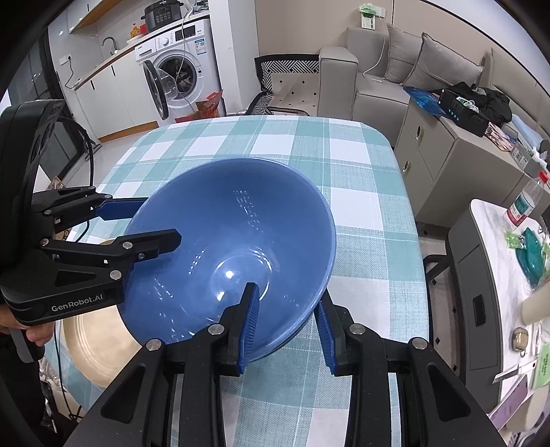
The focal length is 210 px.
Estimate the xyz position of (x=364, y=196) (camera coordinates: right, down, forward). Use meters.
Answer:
(0.122, -0.063, 0.305)

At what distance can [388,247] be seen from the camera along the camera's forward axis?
10.10 inches

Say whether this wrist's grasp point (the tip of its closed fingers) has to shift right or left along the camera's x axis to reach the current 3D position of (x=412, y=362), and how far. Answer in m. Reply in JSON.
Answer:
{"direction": "right", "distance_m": 0.045}

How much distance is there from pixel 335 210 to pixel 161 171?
0.353 meters

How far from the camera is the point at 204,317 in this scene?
17.3 centimetres

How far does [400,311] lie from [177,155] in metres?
0.495

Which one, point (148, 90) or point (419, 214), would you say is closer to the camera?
point (419, 214)

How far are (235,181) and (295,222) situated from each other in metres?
0.069

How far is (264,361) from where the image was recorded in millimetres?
190

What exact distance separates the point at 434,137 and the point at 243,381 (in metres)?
0.767

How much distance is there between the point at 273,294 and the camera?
17.4 centimetres

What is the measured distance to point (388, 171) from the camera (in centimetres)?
33.8

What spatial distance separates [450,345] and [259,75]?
2079 millimetres

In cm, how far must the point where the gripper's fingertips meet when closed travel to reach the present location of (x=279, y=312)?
3.4

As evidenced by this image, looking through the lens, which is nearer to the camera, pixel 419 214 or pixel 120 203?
pixel 120 203

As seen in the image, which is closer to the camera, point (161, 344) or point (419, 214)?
point (161, 344)

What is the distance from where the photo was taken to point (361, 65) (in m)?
1.053

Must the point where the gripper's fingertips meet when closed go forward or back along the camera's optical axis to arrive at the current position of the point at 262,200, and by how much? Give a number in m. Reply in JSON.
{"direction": "forward", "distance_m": 0.057}

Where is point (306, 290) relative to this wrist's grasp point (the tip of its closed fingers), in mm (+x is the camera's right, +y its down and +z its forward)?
(13, -2, 10)

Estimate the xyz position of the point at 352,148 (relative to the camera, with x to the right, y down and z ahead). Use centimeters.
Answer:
(13.3, -17.7, 37.6)

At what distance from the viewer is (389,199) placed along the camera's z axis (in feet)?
0.984

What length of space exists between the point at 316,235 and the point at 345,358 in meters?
0.092

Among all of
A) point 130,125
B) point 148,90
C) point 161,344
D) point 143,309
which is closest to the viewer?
point 161,344

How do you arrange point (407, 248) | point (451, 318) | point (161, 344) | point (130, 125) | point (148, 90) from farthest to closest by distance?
point (130, 125) → point (148, 90) → point (451, 318) → point (407, 248) → point (161, 344)

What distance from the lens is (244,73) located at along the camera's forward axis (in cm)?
112.0

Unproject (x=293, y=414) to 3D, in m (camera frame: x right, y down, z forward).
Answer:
(0.008, 0.178, 0.157)

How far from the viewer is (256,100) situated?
138.8 centimetres
